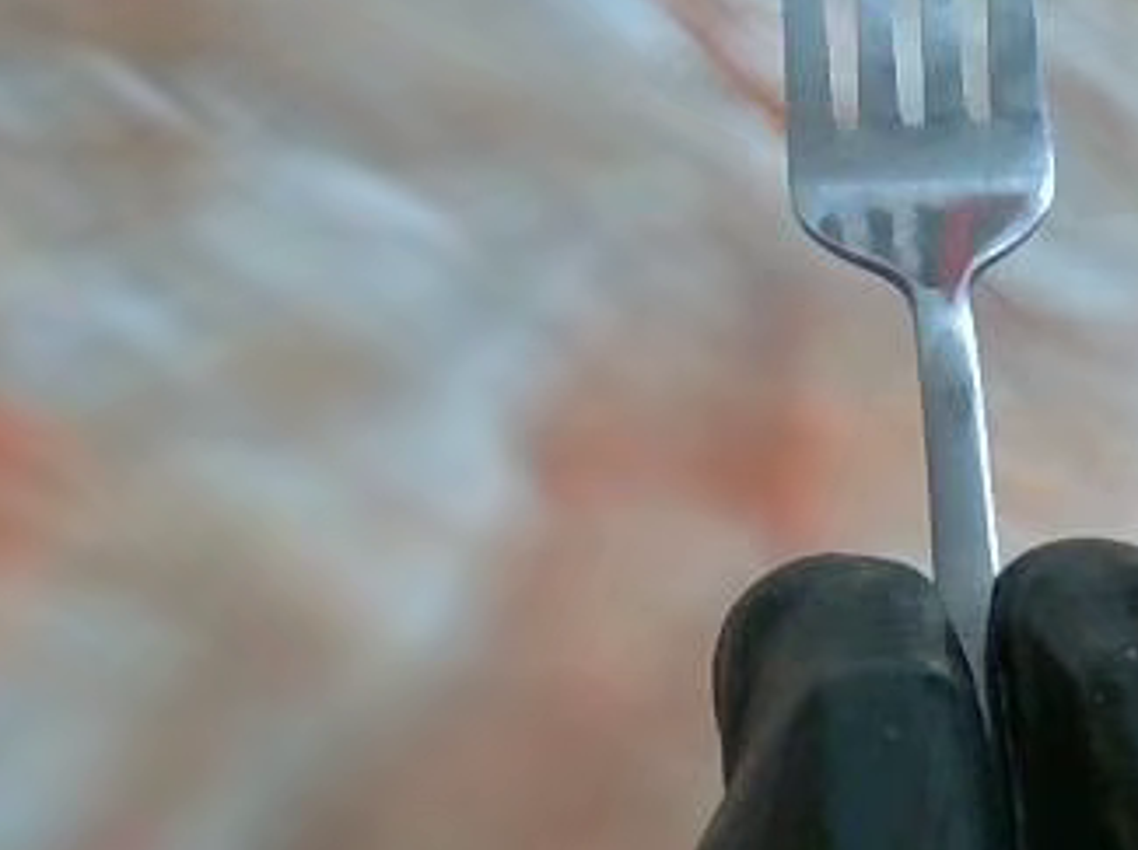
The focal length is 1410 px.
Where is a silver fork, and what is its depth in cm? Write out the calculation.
Location: (926, 201)
Opposite edges: (802, 227), (1039, 217)
Size in pixels = √((1039 - 802)² + (227 - 217)²) = 237 px
Actual size ≈ 2.1 cm
Distance from the camera = focal length · actual size / size in pixels = 1410 · 2.1 / 237 = 12.5 cm
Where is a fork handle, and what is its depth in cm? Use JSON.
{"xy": [954, 431], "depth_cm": 11.1}
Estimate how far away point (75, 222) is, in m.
0.21
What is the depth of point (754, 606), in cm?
9.5
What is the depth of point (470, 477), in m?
0.19
